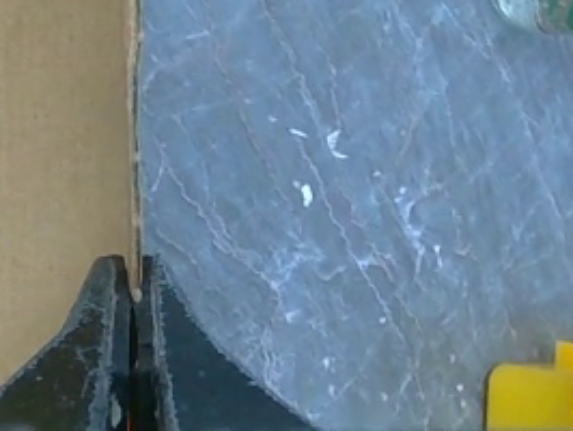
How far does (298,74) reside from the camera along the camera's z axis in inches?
12.64

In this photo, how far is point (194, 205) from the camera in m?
0.29

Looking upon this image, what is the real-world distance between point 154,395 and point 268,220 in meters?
0.22

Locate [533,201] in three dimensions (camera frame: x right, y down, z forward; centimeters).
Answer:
(11.1, -0.7, 41.1)

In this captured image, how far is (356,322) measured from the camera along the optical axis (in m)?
0.34

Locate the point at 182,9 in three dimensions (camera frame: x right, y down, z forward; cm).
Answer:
(-3.6, -7.1, 28.7)

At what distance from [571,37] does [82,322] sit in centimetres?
37.5

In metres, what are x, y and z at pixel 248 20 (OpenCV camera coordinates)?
(-0.014, -0.071, 0.306)

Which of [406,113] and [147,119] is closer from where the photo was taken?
[147,119]

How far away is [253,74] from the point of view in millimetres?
307

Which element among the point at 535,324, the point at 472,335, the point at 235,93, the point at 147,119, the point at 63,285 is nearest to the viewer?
the point at 63,285

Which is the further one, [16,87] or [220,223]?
[220,223]

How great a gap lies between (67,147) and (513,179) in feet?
0.88

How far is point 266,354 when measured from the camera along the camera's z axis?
1.019ft

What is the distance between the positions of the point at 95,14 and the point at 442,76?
0.743 feet

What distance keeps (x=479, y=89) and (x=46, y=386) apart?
0.33 m

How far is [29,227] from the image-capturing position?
0.19 metres

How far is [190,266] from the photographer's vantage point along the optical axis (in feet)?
0.95

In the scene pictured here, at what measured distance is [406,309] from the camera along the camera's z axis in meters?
0.36

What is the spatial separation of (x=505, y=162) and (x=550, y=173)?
3.4cm

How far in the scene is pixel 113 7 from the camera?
0.559ft

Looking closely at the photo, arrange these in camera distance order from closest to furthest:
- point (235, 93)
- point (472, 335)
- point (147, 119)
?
point (147, 119)
point (235, 93)
point (472, 335)

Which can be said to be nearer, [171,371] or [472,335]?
[171,371]
